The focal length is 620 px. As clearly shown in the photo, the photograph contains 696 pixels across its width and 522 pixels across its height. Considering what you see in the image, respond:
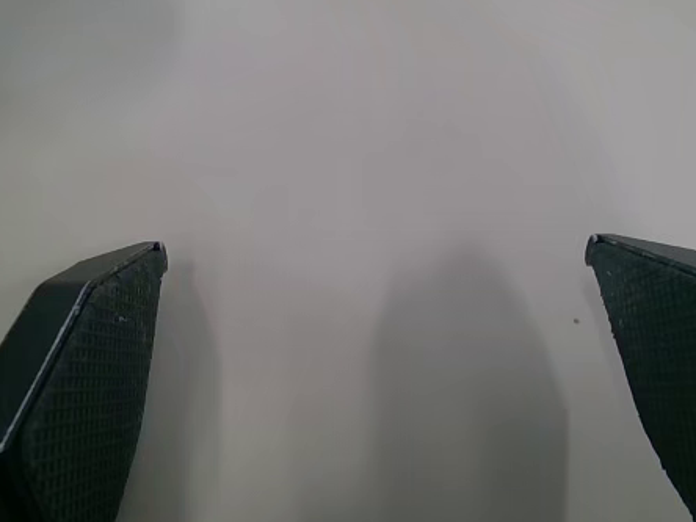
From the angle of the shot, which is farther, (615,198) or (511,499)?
(615,198)

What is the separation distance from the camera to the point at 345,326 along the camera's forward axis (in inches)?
4.28

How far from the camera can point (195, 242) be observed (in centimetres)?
11.1

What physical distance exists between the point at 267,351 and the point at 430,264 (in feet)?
0.117

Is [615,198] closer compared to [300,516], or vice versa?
[300,516]

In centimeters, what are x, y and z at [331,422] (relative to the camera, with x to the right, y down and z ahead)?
(-0.3, 2.5, 9.9)

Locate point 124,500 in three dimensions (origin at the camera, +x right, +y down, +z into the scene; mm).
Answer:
(-31, 34, 86)

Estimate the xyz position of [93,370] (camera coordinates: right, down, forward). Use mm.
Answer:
(-29, 13, 70)

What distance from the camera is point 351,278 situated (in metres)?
0.114

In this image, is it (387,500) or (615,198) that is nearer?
(387,500)

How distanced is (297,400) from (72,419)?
4.1 centimetres

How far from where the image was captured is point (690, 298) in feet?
0.249

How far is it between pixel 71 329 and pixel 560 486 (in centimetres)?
7.4

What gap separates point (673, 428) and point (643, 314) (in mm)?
16

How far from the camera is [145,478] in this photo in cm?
8.8

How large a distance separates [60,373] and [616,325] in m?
0.076

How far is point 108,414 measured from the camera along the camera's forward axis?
7.3 centimetres

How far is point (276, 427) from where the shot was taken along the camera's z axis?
0.317ft

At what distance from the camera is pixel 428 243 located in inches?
4.73

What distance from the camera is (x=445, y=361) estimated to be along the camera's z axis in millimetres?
108

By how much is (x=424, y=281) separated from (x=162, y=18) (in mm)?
92
